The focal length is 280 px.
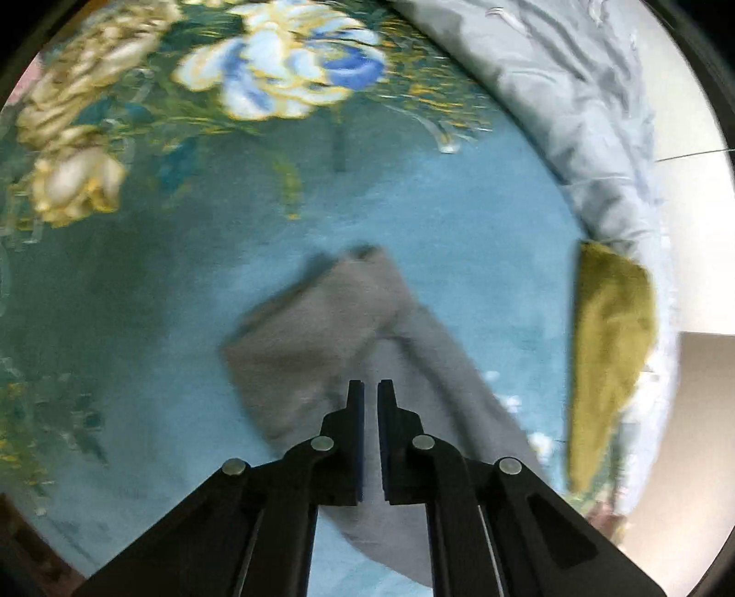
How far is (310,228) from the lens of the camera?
190 mm

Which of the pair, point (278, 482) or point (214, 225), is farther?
point (214, 225)

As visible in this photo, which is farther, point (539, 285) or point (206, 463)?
point (539, 285)

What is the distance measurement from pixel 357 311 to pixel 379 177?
107 mm

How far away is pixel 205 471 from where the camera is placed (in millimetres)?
159

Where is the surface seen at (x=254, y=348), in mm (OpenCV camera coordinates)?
(-72, 23, 172)

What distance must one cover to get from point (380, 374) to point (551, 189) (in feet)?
1.07

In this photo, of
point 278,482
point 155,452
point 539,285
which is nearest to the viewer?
point 278,482

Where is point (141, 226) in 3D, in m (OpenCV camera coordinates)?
(-0.160, -0.062, 0.146)

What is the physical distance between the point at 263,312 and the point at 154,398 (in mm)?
104

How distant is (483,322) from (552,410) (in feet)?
0.60

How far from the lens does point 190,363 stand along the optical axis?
161mm

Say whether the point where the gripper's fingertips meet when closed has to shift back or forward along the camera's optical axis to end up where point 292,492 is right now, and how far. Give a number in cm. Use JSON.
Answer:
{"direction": "back", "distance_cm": 7.3}

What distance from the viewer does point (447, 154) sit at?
225mm

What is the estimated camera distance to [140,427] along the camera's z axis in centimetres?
14.2

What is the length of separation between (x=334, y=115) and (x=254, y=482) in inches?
9.86

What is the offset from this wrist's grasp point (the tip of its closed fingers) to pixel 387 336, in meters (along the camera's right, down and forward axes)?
(0.016, -0.018, 0.064)

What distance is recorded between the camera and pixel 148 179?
0.476 ft

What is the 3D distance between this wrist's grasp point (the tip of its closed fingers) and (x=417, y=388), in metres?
0.08

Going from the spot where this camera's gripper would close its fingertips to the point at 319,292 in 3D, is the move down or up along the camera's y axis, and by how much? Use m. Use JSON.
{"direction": "up", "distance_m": 0.049}

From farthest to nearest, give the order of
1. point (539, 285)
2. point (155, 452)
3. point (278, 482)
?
point (539, 285), point (155, 452), point (278, 482)

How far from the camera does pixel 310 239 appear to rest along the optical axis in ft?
0.62

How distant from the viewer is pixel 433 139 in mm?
222

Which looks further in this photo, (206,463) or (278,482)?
(206,463)

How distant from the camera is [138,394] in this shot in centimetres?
14.4

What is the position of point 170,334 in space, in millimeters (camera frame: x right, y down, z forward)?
(-131, 14, 156)

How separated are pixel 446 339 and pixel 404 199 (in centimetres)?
11.4
